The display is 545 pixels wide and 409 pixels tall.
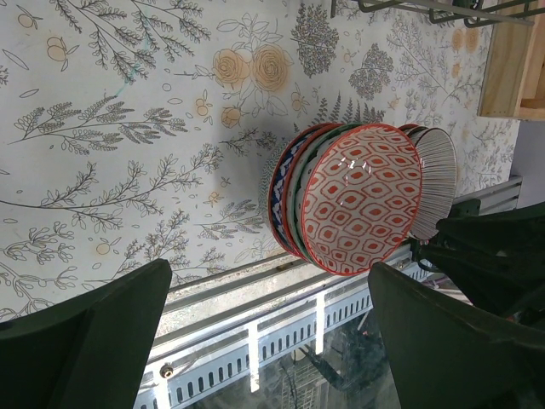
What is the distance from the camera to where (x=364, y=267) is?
12.2cm

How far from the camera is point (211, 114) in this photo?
27.1 cm

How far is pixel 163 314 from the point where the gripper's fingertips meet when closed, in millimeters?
52

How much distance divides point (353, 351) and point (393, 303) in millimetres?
434

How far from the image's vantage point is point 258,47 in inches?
11.07

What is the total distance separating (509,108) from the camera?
0.499 meters

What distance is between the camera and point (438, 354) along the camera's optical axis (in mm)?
69

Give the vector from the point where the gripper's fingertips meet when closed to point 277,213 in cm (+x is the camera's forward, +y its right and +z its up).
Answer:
(10.4, 0.5, 1.5)

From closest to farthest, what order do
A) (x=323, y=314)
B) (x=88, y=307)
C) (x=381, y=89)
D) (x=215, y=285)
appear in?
(x=88, y=307) < (x=215, y=285) < (x=381, y=89) < (x=323, y=314)

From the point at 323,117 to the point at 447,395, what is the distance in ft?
1.000

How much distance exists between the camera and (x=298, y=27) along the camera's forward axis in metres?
0.300

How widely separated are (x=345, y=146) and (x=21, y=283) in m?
0.255

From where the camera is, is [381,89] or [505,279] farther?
[381,89]

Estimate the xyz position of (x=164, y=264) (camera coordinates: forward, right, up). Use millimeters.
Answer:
(124, -41, -21)

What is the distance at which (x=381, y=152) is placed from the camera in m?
0.275

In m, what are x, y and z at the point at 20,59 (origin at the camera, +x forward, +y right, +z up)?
(0.194, -0.151, 0.089)

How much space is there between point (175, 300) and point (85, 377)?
0.061 metres

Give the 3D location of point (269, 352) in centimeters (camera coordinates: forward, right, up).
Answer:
(37.8, -0.7, -16.4)

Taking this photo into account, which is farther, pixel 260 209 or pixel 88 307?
pixel 260 209

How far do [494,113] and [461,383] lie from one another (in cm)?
58.1

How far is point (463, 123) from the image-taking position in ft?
1.696

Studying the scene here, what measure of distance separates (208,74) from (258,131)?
6.6 centimetres

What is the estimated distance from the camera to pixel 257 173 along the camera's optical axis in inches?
12.26

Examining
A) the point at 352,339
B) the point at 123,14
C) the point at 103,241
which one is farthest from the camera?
the point at 352,339

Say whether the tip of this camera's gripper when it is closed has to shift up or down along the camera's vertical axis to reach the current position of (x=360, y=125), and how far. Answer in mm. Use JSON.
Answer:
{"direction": "up", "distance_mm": 76}

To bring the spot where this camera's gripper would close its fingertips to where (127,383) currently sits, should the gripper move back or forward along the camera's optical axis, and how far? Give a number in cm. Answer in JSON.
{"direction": "back", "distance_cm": 6.2}

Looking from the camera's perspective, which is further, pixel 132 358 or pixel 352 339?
pixel 352 339
